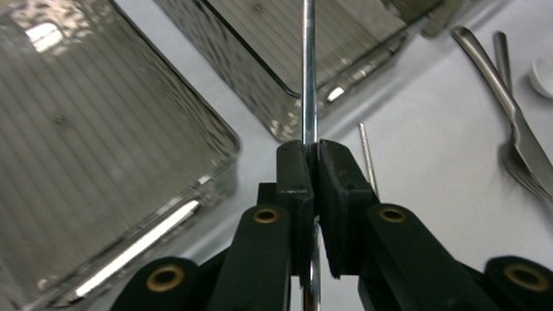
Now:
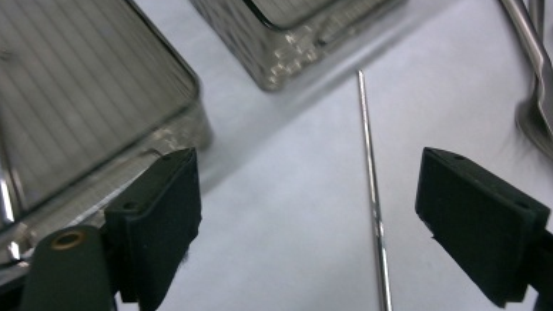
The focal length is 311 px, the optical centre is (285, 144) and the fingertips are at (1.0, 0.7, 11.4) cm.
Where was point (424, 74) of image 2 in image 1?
[415, 124]
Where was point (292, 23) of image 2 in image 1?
[309, 91]
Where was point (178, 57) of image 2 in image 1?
[223, 122]
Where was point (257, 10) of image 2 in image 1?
[281, 82]
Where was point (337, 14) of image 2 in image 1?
[342, 80]
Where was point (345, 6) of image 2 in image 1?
[348, 73]
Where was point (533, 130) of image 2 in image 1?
[515, 169]
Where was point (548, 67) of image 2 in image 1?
[519, 114]
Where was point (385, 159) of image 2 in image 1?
[388, 198]
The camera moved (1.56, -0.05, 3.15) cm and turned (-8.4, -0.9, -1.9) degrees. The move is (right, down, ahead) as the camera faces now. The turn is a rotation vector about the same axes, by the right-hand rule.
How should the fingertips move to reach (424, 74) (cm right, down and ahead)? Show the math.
Match in image 1: (415, 124)
Lens distortion: small
With the camera's turn undone = (415, 124) rotated by (8.4, 0.9, 1.9) degrees = (425, 82)
Parallax in y = 82 - 74 = 8 px, too small to triangulate
Depth by eye ≈ 23.7 cm
Right of the camera = (x - centre x) · depth / focal length = (424 - 285) · 23.7 / 311 = 10.6 cm
Down from the camera = (y - centre y) · depth / focal length = (74 - 144) · 23.7 / 311 = -5.3 cm
From the fingertips = (right, down, depth) - fingertips = (10.6, -5.3, 23.7) - (1.0, 0.7, 11.4) = (9.6, -6.0, 12.3) cm
Between the fingers? no
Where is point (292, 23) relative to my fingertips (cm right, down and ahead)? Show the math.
Match in image 1: (309, 91)
Lens distortion: small
With the camera's turn undone = (309, 91) rotated by (8.4, 0.9, 1.9) degrees = (317, 43)
Parallax in x = 317 - 292 = 25 px
Pixels from centre = 317 - 285 = 32 px
Depth = (focal length · move right - pixels from centre · move ahead) / parallax = (311 · 1.56 - 32 · 3.15) / 25 = (485.16 - 100.8) / 25 = 384.36 / 25 = 15.4 cm
Right of the camera = (x - centre x) · depth / focal length = (292 - 285) · 15.4 / 311 = 0.3 cm
Down from the camera = (y - centre y) · depth / focal length = (23 - 144) · 15.4 / 311 = -6.0 cm
From the fingertips = (right, down, depth) - fingertips = (0.3, -6.0, 15.4) - (1.0, 0.7, 11.4) = (-0.7, -6.7, 4.0) cm
Between the fingers? no
